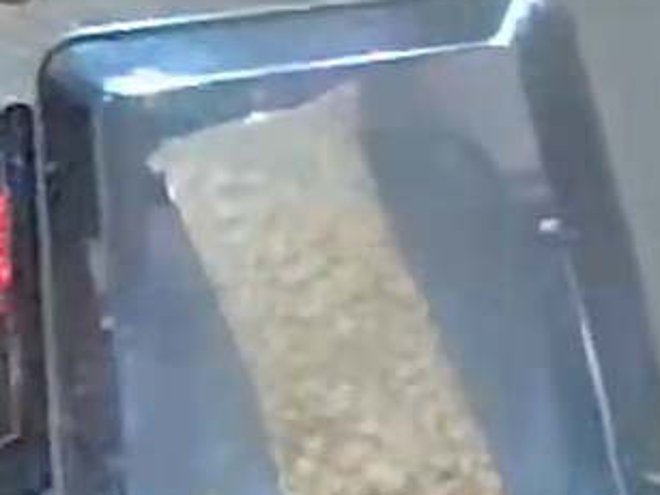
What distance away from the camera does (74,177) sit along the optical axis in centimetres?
66.2

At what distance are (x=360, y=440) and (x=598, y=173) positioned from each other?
0.594 ft

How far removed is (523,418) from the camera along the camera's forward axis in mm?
608

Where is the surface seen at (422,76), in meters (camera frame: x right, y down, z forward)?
(0.042, -0.077, 0.690)

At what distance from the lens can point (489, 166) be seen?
2.190ft

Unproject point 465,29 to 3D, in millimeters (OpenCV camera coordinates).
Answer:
(61, -99, 698)

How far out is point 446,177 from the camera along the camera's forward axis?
0.67 m

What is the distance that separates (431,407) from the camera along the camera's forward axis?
1.840ft

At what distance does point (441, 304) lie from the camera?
0.64 meters

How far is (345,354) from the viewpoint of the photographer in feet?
1.86

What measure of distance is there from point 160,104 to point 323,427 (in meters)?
0.19

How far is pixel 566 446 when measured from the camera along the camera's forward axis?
0.60m

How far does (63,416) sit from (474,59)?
9.77 inches

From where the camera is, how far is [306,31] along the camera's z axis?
2.322ft

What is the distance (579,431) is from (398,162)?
0.15 metres

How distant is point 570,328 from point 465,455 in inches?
3.90

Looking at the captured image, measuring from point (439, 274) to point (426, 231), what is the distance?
0.02 m

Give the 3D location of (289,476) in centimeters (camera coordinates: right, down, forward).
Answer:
(-1.5, 8.7, 56.6)

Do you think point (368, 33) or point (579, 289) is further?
point (368, 33)
